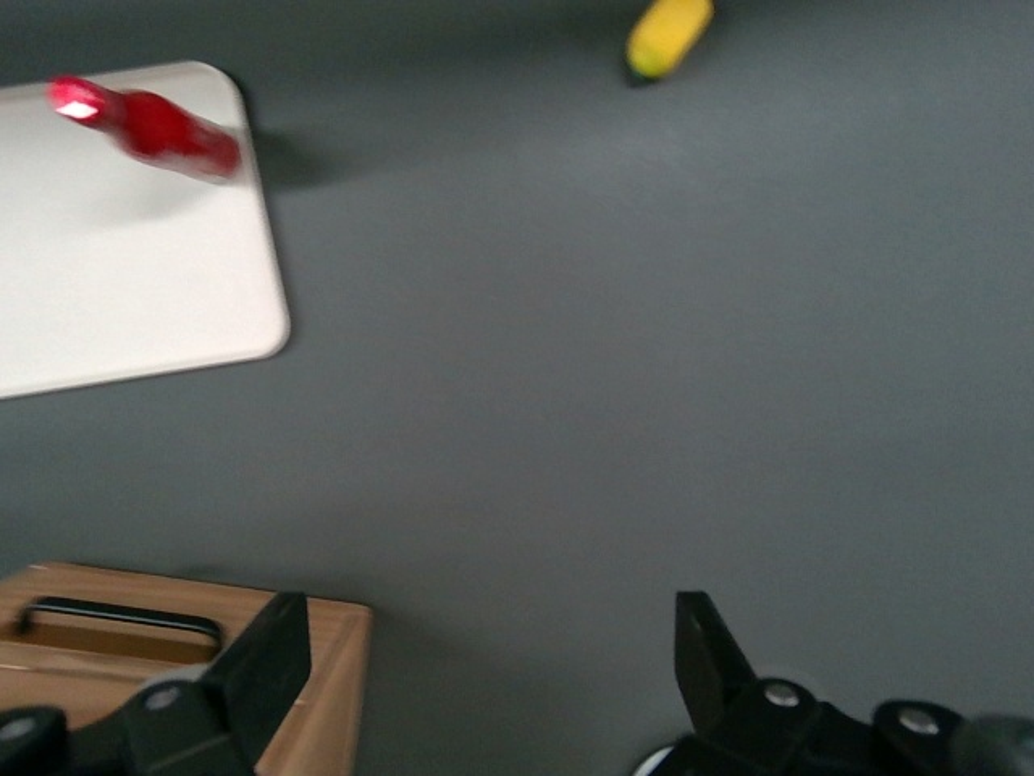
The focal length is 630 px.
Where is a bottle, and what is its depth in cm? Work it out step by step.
Pixel: (163, 136)
Edge pixels: (57, 78), (232, 172)
Apparent size = sqrt((232 - 57)**2 + (172 - 78)**2) = 199 px
Real size ~ 15.1 cm
Depth = focal length * real size / apparent size = 630 * 15.1 / 199 = 47.8 cm
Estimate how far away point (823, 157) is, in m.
0.574
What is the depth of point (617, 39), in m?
0.560
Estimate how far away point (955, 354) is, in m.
0.606
